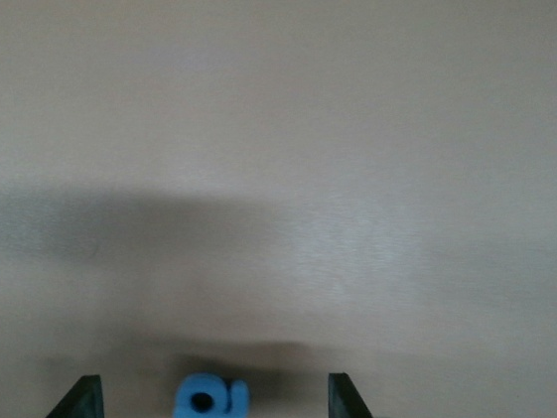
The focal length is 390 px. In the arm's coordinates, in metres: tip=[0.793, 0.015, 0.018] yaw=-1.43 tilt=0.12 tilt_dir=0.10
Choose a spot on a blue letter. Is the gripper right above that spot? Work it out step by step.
Blue letter: at (208, 403)
Going straight down, the gripper lands at: (217, 373)
Gap right in the picture ≈ -0.004 m
Gap up in the picture ≈ -0.014 m
Picture right, in the arm's axes = (cos(yaw), sin(yaw)) = (cos(-1.43), sin(-1.43)) = (0.140, -0.990)
Picture up, in the arm's axes = (-sin(yaw), cos(yaw)) = (0.990, 0.140)
Move = gap right × picture right + gap up × picture up = -0.004 × (0.140, -0.990) + (-0.014) × (0.990, 0.140) = (-0.014, 0.002) m
Target = tip + move = (0.793, 0.015) + (-0.014, 0.002) = (0.779, 0.017) m
Length of the move = √((-0.014)² + 0.002²) = 0.014 m
Lined up (within 0.02 m)? 0.014 < 0.02, so yes
